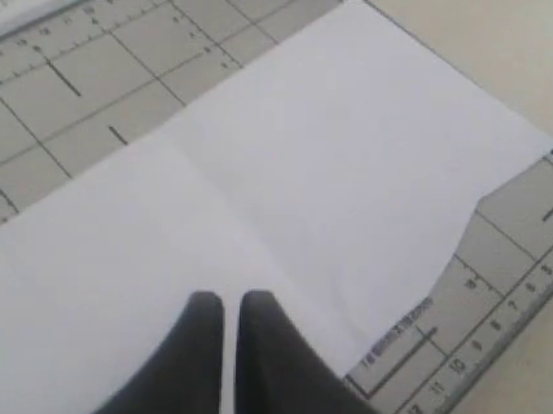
| pixel 20,163 depth from viewpoint (m) | 0.208 |
| depth at pixel 530,329 (m) | 0.248 |
| sensor-to-pixel 470,1 distance (m) | 0.346 |
| Euclidean distance pixel 286,100 to pixel 20,163 (m) | 0.101 |
